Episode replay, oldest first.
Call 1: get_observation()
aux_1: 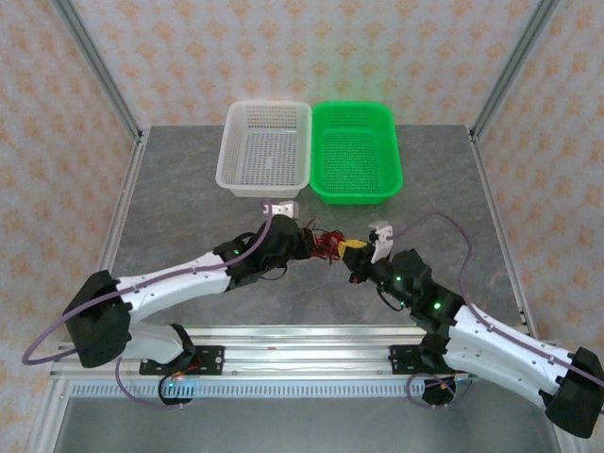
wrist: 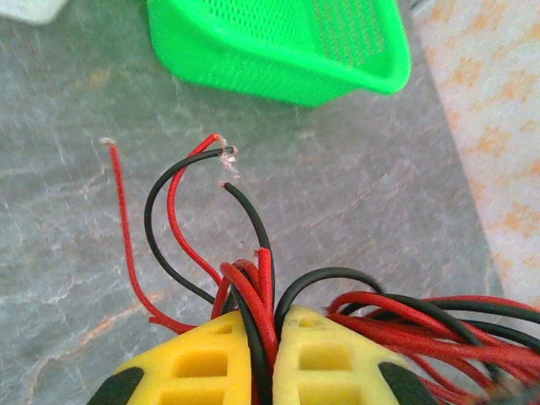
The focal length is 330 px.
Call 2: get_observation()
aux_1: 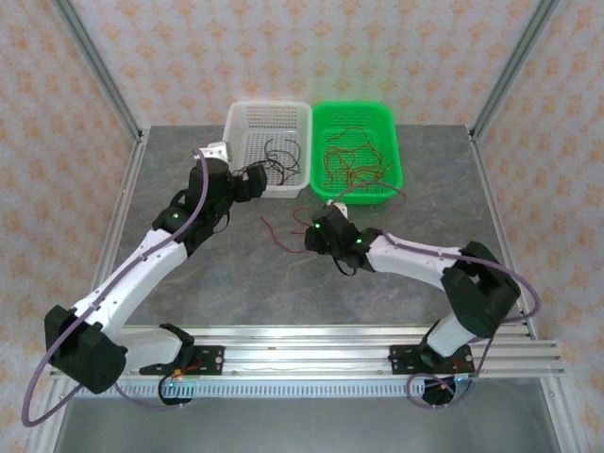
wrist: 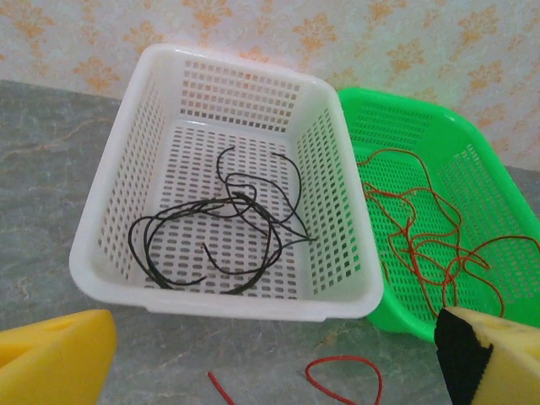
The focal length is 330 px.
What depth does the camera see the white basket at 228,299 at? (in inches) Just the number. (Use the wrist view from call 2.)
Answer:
10.1
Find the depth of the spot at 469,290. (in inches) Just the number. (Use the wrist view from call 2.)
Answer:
17.9
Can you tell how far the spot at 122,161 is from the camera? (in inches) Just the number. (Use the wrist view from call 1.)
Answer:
9.5
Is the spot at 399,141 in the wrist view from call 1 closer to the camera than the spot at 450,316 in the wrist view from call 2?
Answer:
No
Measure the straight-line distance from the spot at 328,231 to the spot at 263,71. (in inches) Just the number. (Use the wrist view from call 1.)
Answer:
6.6
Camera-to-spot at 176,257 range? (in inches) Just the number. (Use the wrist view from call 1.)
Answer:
9.6
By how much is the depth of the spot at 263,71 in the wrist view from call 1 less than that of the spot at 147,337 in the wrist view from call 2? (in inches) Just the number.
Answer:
2.3
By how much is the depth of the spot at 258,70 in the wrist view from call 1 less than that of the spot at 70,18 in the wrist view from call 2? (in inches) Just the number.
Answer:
5.6
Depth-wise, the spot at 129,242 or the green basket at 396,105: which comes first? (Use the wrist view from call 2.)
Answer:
spot at 129,242
